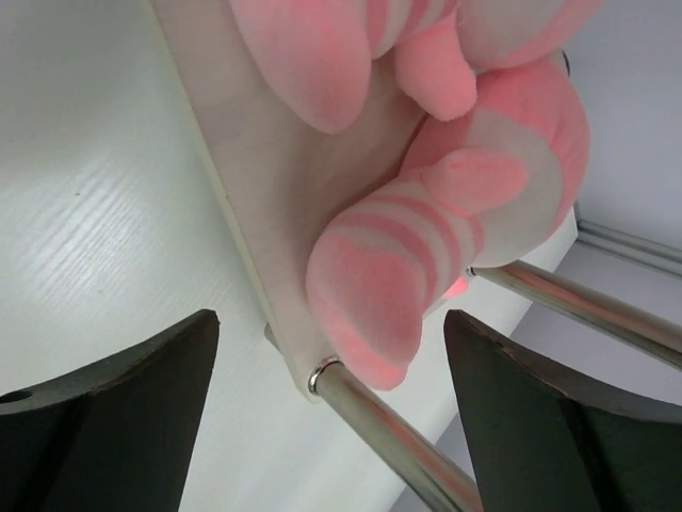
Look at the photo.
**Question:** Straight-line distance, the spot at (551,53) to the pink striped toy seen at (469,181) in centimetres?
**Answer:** The vector from the spot at (551,53) to the pink striped toy seen at (469,181) has a length of 6.8 centimeters.

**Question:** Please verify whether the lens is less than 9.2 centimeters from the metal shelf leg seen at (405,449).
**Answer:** No

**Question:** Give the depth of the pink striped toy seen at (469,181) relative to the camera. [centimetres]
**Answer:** The pink striped toy seen at (469,181) lies at roughly 18.6 centimeters from the camera.

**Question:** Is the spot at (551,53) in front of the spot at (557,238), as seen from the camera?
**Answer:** Yes

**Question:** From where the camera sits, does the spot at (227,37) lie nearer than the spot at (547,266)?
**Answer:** Yes

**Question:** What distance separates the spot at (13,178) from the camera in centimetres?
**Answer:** In this image, the depth of the spot at (13,178) is roughly 18.7 centimeters.

